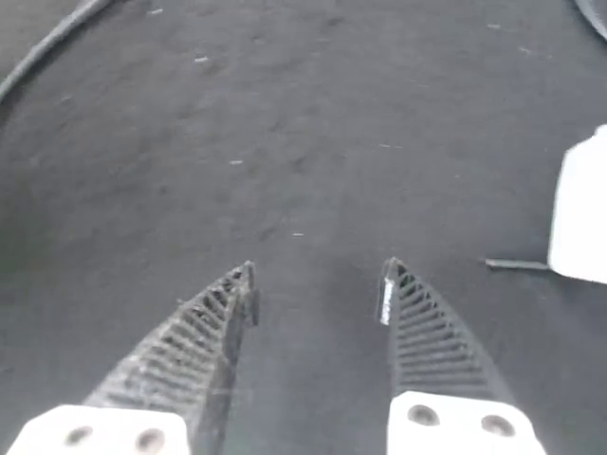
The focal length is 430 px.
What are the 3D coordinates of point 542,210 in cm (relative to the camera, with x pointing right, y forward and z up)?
(9.4, 16.5, 0.4)

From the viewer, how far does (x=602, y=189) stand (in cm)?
15.2

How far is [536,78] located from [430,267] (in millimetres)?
87

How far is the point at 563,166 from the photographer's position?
0.168m

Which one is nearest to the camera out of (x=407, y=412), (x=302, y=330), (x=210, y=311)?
(x=407, y=412)

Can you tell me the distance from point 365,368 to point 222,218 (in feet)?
0.256

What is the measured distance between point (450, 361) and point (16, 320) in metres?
0.158

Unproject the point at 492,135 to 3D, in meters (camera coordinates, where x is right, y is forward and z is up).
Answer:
(0.076, 0.170, 0.034)

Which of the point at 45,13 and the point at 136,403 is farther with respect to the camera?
the point at 45,13

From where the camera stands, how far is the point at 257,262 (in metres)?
0.165

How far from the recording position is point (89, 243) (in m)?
0.167

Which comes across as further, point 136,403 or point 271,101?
point 271,101

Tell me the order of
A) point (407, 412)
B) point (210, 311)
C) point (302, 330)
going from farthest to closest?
point (302, 330), point (210, 311), point (407, 412)

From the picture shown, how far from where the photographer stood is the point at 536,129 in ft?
0.556

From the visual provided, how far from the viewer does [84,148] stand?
0.171 m

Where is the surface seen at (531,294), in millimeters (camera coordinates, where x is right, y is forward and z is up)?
(87, 161, -27)

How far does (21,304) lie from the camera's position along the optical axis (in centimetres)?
16.5

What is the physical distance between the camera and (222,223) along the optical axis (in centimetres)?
16.7

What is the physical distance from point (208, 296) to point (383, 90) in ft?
0.362

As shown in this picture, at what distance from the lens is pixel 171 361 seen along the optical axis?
0.296 ft

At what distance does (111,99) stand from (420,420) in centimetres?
16.0

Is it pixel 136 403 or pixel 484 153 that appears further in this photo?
pixel 484 153

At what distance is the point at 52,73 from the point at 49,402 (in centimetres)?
12.8
